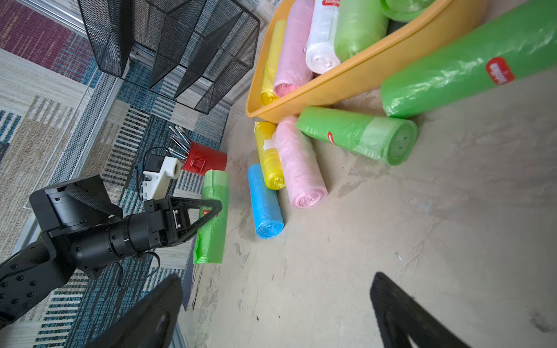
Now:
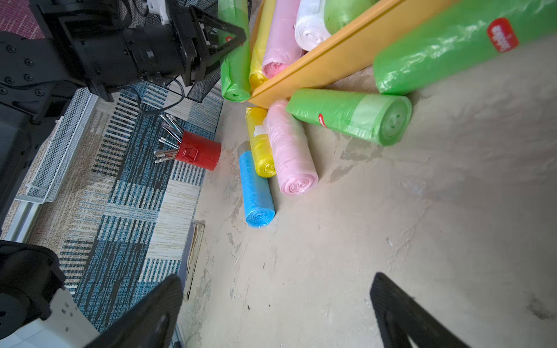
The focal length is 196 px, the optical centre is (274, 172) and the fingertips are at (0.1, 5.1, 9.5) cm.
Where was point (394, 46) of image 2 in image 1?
[400, 74]
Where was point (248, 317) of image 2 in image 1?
[257, 328]
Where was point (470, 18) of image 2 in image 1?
[470, 55]
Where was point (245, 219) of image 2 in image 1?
[255, 230]
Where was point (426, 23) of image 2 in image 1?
[429, 55]
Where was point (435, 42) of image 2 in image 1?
[439, 74]
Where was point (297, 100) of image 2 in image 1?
[307, 117]
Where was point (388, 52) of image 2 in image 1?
[395, 79]
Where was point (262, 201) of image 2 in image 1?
[271, 214]
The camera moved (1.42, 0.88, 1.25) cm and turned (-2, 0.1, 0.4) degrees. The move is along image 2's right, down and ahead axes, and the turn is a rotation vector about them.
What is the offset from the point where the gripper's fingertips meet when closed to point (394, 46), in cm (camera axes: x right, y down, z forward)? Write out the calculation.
In image 1: (400, 74)
Lens distortion: small, but non-square pixels can throw off triangulation
Depth by eye ≈ 17.0 cm
Right of the camera ≈ 10.5 cm
Down from the camera ≈ -10.2 cm
Offset = (right, down, depth) − fingertips = (10.5, -10.2, 17.0) − (0.1, 5.1, 9.5) = (10.4, -15.3, 7.5) cm
Between the fingers? no
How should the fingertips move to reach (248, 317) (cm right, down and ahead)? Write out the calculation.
In image 1: (257, 328)
Lens distortion: small
Without the rotation = (257, 328) rotated by (2, -0.1, -0.4) degrees = (258, 317)
Shift in x = 258 − 248 = 10 px
Pixels from centre = 258 − 274 = -16 px
Depth = (focal length × move right − pixels from centre × move ahead) / shift = (196 × 1.42 − (-16) × 1.25) / 10 = (278.32 − (-20)) / 10 = 298.32 / 10 = 29.8 cm
Right of the camera ≈ -4.1 cm
Down from the camera ≈ 20.6 cm
Offset = (right, down, depth) − fingertips = (-4.1, 20.6, 29.8) − (0.1, 5.1, 9.5) = (-4.2, 15.5, 20.3) cm
Between the fingers? no
